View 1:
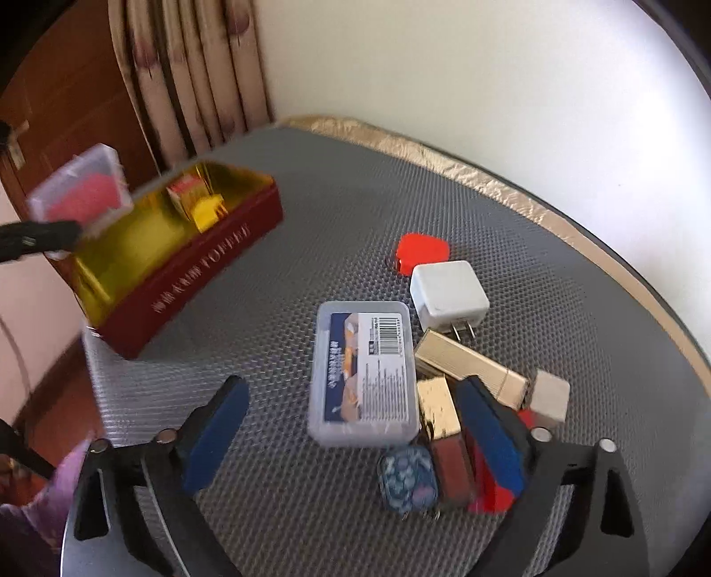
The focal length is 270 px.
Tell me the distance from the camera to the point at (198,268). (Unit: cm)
21.3 centimetres
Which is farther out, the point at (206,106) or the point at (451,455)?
the point at (206,106)
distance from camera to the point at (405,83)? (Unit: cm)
36.4 centimetres
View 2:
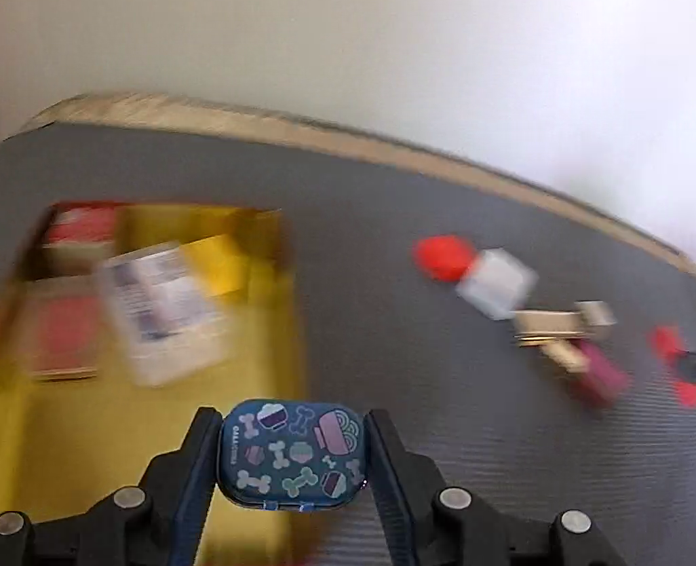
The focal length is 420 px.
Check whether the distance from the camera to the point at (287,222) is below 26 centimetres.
no
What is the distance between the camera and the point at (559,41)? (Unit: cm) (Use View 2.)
42.7 centimetres
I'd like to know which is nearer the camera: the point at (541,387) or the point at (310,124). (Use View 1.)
the point at (541,387)
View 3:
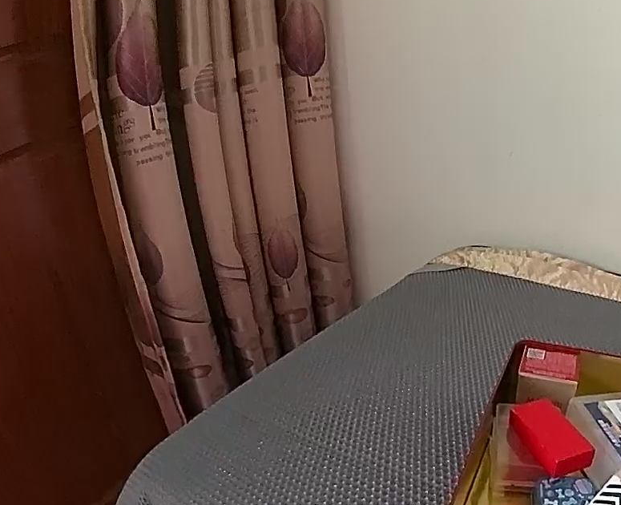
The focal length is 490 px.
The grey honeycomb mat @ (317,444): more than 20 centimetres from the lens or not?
yes
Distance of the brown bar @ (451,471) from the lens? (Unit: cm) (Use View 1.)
10.9 centimetres
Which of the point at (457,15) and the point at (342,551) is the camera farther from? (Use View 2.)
the point at (457,15)
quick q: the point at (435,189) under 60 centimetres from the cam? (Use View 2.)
yes
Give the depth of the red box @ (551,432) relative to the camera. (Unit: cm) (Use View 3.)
27.6 centimetres
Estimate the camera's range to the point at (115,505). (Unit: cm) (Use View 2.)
6.0 centimetres
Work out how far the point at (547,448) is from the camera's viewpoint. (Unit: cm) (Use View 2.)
26.8 centimetres
